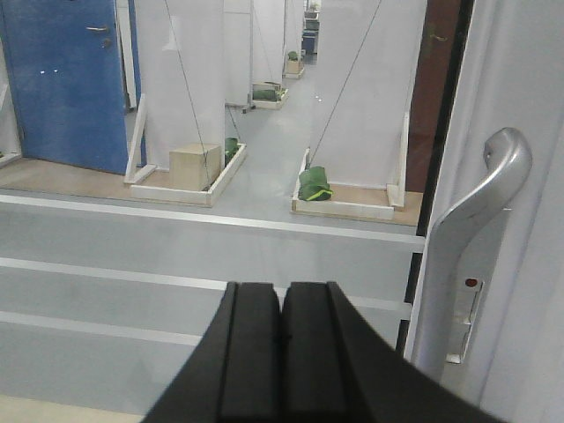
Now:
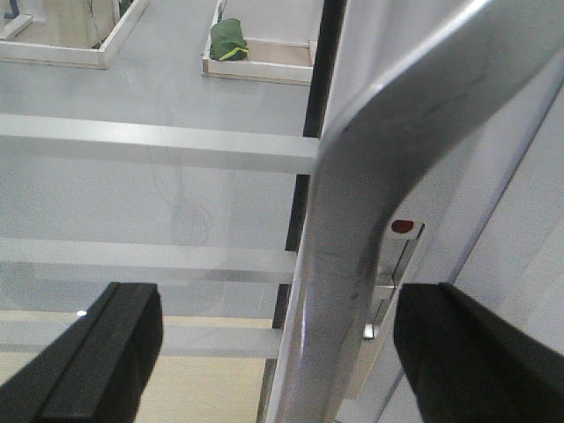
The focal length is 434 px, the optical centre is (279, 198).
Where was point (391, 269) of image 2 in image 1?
[466, 313]
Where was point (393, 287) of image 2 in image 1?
[470, 324]
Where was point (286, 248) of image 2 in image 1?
[405, 300]
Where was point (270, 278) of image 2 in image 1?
[395, 317]
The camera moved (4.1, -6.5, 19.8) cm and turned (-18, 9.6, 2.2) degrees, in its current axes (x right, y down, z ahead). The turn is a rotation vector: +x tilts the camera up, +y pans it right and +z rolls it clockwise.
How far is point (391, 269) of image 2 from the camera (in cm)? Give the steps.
In image 1: (466, 313)
Lens distortion: small
Corrected for the turn = (466, 313) rotated by (18, -9.6, -2.2) degrees = (382, 166)
Parallax in y = 166 - 269 = -103 px
Pixels from centre = 166 - 198 = -32 px
Depth = (focal length * move down - pixels from centre * move ahead) / parallax = (434 * (-6.5) - (-32) * 19.8) / (-103) = (-2821 - (-633.6)) / (-103) = -2187.4 / (-103) = 21.2 cm
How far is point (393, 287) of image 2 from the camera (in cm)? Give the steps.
In image 1: (470, 324)
Lens distortion: small
Corrected for the turn = (470, 324) rotated by (18, -9.6, -2.2) degrees = (385, 176)
Parallax in y = 176 - 287 = -111 px
Pixels from centre = 176 - 198 = -22 px
Depth = (focal length * move down - pixels from centre * move ahead) / parallax = (434 * (-6.5) - (-22) * 19.8) / (-111) = (-2821 - (-435.6)) / (-111) = -2385.4 / (-111) = 21.5 cm
